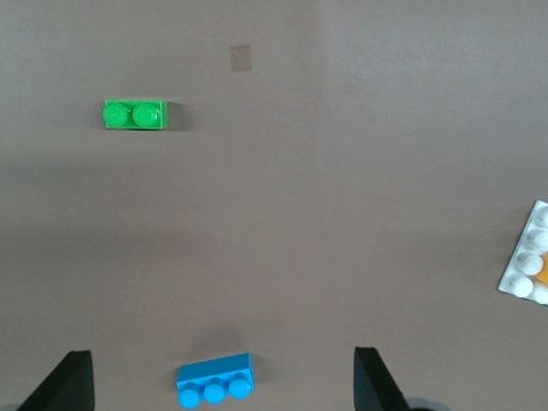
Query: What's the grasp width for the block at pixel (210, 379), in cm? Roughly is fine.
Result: ~5 cm.
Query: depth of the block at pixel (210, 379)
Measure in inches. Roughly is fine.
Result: ~22 in.
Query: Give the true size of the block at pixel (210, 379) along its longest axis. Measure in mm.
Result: ~95 mm.
